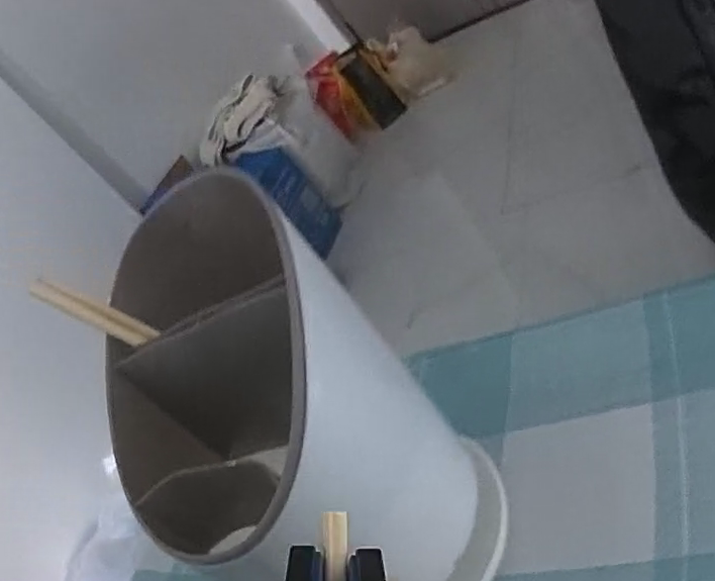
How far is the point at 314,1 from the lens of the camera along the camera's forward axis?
2404 millimetres

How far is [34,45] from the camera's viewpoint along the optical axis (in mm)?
1330

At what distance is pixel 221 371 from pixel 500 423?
0.470 ft

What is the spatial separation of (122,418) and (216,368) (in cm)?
5.0

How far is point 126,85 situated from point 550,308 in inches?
48.98

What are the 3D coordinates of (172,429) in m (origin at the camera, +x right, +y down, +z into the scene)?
(-0.078, 0.057, 0.250)

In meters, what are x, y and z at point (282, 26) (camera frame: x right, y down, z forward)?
(-0.279, -1.037, 2.271)

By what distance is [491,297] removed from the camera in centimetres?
106.9

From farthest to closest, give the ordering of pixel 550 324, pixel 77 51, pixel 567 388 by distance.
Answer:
1. pixel 77 51
2. pixel 550 324
3. pixel 567 388

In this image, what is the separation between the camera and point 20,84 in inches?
49.99

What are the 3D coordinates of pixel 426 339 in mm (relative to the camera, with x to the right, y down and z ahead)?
(121, 84, 1090)

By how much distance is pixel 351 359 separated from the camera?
0.193m

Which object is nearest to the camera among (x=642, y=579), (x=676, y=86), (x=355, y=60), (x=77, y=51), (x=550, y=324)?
(x=642, y=579)

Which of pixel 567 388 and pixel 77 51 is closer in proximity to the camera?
pixel 567 388

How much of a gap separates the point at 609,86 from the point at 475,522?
141.0cm

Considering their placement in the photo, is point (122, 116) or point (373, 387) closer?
point (373, 387)

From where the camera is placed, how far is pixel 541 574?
222 millimetres

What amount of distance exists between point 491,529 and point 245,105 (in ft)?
4.579

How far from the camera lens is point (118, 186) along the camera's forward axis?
1436 mm

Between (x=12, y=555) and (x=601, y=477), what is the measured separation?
1.074m

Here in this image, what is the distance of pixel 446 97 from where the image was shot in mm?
1871

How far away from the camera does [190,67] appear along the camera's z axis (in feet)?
5.842

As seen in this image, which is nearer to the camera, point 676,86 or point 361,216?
point 676,86
